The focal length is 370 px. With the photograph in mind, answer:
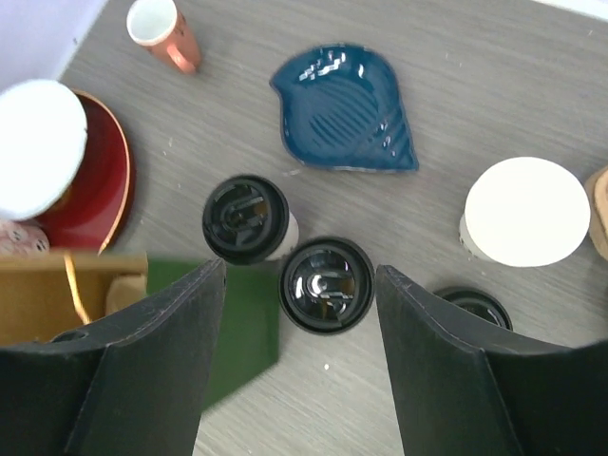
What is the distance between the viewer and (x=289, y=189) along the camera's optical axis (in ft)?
1.559

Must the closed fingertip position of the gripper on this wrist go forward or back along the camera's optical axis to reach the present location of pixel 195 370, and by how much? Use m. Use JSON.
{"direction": "back", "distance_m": 0.038}

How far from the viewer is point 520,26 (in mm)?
449

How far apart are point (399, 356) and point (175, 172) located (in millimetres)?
468

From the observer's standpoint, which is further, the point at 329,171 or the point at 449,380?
the point at 329,171

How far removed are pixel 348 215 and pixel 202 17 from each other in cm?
37.3

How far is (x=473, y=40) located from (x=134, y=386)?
1.726 ft

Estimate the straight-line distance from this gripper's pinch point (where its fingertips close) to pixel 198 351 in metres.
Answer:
0.051

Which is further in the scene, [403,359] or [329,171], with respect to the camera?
[329,171]

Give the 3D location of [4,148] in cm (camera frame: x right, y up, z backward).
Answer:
(-44.3, 11.6, -54.2)

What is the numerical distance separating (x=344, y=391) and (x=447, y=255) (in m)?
0.195

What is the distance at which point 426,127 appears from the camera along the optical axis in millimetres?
452

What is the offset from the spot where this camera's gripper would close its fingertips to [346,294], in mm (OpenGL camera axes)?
(38, -39, -172)

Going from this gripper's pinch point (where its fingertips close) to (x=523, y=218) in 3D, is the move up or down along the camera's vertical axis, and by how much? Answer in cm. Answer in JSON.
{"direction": "up", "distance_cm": 2.5}

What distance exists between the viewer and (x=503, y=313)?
36.7 cm

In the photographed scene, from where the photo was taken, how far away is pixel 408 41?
18.73 inches

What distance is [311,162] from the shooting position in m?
0.445

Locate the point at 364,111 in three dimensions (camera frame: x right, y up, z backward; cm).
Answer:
(7.1, 14.0, -44.8)

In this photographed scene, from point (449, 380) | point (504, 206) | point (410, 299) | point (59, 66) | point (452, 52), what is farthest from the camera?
point (59, 66)

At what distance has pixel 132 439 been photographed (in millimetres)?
76

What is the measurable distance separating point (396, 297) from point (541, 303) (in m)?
0.362

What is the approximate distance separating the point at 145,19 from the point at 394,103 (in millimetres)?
326

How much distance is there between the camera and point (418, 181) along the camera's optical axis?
0.443m

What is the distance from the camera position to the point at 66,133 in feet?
1.712

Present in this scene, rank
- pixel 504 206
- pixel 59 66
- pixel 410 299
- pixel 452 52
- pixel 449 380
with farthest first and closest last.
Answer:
pixel 59 66 → pixel 452 52 → pixel 504 206 → pixel 410 299 → pixel 449 380

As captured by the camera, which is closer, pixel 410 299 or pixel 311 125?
pixel 410 299

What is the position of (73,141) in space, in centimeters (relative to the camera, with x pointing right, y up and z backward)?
(-32.1, 12.0, -51.1)
